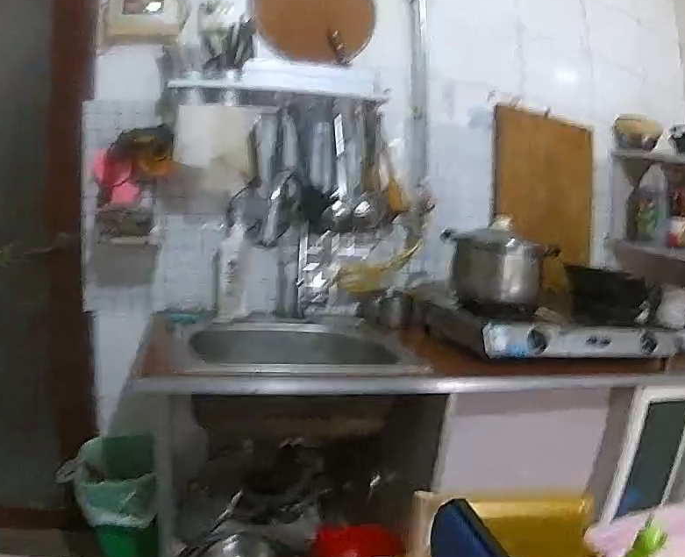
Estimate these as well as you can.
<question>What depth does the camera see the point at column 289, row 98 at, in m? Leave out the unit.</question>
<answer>1.415</answer>
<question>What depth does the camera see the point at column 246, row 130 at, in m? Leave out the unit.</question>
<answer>1.336</answer>
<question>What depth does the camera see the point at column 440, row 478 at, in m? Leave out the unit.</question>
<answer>1.110</answer>
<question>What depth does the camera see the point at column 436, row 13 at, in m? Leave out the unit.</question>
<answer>1.564</answer>
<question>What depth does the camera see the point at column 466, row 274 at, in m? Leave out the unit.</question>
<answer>1.310</answer>
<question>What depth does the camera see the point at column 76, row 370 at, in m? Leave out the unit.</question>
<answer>1.402</answer>
